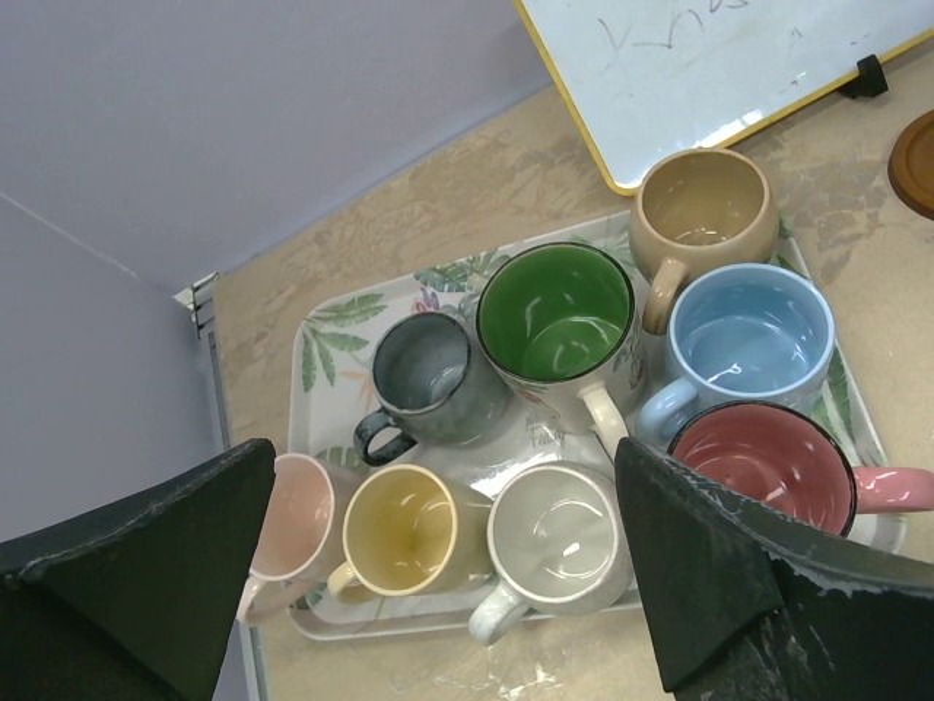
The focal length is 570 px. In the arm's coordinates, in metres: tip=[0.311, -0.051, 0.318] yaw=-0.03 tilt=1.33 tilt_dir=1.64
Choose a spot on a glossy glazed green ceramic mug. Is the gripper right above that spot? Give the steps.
Glossy glazed green ceramic mug: pixel (559, 327)
Going straight down, the gripper lands at: (608, 570)
Error right in the picture ~ -0.014 m
Error up in the picture ~ 0.178 m
Picture right, in the arm's axes = (cos(yaw), sin(yaw)) = (cos(-0.03), sin(-0.03)) = (1.000, -0.030)
Picture up, in the arm's axes = (-sin(yaw), cos(yaw)) = (0.030, 1.000)
Move = error right * picture right + error up * picture up = -0.014 * (1.000, -0.030) + 0.178 * (0.030, 1.000) = (-0.009, 0.178) m
Goal = tip + move = (0.311, -0.051) + (-0.009, 0.178) = (0.302, 0.127) m
Distance to move = sqrt((-0.009)**2 + 0.178**2) = 0.178 m
Lined up (within 0.02 m)? 0.178 >= 0.02, so no
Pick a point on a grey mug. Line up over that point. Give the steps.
Grey mug: pixel (432, 343)
Going straight down, the gripper lands at: (608, 570)
Error right in the picture ~ -0.111 m
Error up in the picture ~ 0.169 m
Picture right, in the arm's axes = (cos(yaw), sin(yaw)) = (cos(-0.03), sin(-0.03)) = (1.000, -0.030)
Picture up, in the arm's axes = (-sin(yaw), cos(yaw)) = (0.030, 1.000)
Move = error right * picture right + error up * picture up = -0.111 * (1.000, -0.030) + 0.169 * (0.030, 1.000) = (-0.106, 0.172) m
Goal = tip + move = (0.311, -0.051) + (-0.106, 0.172) = (0.205, 0.121) m
Distance to move = sqrt((-0.106)**2 + 0.172**2) = 0.202 m
Lined up before the move (within 0.02 m)? 0.202 >= 0.02, so no
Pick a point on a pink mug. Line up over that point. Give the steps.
Pink mug: pixel (761, 449)
Going straight down, the gripper lands at: (608, 570)
Error right in the picture ~ 0.102 m
Error up in the picture ~ 0.054 m
Picture right, in the arm's axes = (cos(yaw), sin(yaw)) = (cos(-0.03), sin(-0.03)) = (1.000, -0.030)
Picture up, in the arm's axes = (-sin(yaw), cos(yaw)) = (0.030, 1.000)
Move = error right * picture right + error up * picture up = 0.102 * (1.000, -0.030) + 0.054 * (0.030, 1.000) = (0.104, 0.051) m
Goal = tip + move = (0.311, -0.051) + (0.104, 0.051) = (0.415, 0.000) m
Distance to move = sqrt(0.104**2 + 0.051**2) = 0.116 m
Lined up before the move (within 0.02 m)? 0.116 >= 0.02, so no
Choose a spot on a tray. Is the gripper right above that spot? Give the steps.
Tray: pixel (332, 387)
Going straight down, the gripper lands at: (608, 570)
Error right in the picture ~ -0.242 m
Error up in the picture ~ 0.176 m
Picture right, in the arm's axes = (cos(yaw), sin(yaw)) = (cos(-0.03), sin(-0.03)) = (1.000, -0.030)
Picture up, in the arm's axes = (-sin(yaw), cos(yaw)) = (0.030, 1.000)
Move = error right * picture right + error up * picture up = -0.242 * (1.000, -0.030) + 0.176 * (0.030, 1.000) = (-0.237, 0.183) m
Goal = tip + move = (0.311, -0.051) + (-0.237, 0.183) = (0.074, 0.132) m
Distance to move = sqrt((-0.237)**2 + 0.183**2) = 0.299 m
Lined up (within 0.02 m)? 0.299 >= 0.02, so no
